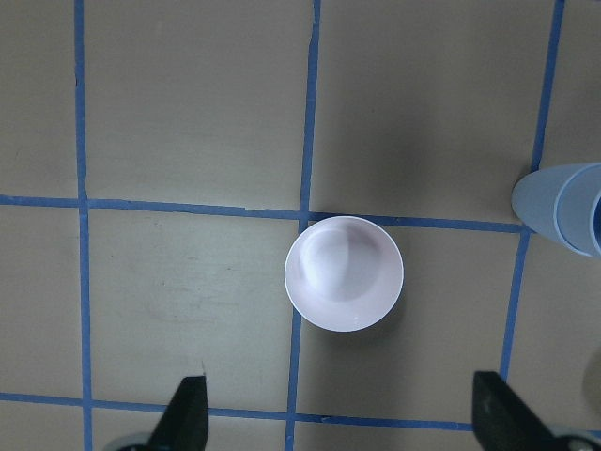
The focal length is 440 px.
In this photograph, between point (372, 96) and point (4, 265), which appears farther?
point (4, 265)

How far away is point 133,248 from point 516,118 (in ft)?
1.41

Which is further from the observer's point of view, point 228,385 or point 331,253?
point 228,385

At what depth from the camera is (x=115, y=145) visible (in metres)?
0.46

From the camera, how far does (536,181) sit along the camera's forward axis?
413 millimetres

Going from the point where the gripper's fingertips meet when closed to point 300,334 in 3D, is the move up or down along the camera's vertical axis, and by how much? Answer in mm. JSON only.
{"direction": "down", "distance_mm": 64}

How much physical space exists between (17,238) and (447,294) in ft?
1.58

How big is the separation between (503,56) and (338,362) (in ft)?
1.21

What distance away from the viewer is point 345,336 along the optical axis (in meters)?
0.49

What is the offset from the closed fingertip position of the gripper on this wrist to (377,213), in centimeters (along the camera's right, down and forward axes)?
(6.7, -7.2, 30.9)

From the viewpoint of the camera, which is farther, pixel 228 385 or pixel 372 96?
pixel 228 385

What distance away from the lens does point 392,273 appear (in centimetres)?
44.9

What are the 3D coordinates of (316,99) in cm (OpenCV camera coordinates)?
(1.4, -13.3, 45.1)

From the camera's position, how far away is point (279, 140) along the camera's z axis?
1.504ft

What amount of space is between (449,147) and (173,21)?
1.022ft

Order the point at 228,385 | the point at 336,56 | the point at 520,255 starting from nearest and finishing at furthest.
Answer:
the point at 336,56, the point at 520,255, the point at 228,385

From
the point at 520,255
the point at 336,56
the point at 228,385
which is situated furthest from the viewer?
the point at 228,385

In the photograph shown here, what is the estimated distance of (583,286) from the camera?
479 mm

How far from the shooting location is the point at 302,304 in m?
0.45

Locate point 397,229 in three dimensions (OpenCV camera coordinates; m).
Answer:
(0.103, 0.003, 0.472)

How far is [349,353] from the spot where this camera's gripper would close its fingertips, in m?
0.35

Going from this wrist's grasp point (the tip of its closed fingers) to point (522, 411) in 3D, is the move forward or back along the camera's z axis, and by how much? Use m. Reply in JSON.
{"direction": "back", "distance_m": 0.042}

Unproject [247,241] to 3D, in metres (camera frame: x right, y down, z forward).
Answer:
(-0.061, 0.015, 0.477)

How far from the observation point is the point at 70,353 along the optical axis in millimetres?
503

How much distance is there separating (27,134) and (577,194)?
529 mm

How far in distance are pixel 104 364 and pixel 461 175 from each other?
453 millimetres

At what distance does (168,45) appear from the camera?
1.459 ft
